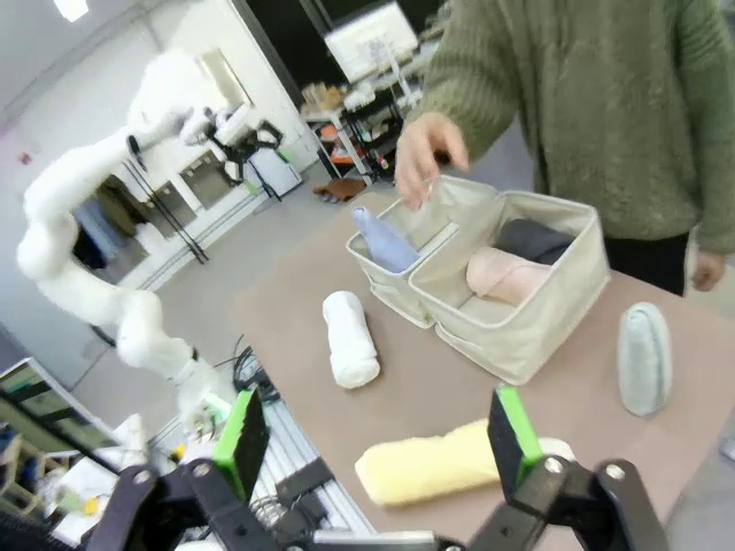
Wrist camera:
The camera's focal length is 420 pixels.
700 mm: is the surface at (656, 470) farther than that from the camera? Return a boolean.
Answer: False
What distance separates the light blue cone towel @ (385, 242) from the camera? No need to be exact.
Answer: The light blue cone towel @ (385, 242) sits about 832 mm away.
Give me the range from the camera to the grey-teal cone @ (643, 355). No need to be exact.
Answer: The grey-teal cone @ (643, 355) sits about 401 mm away.
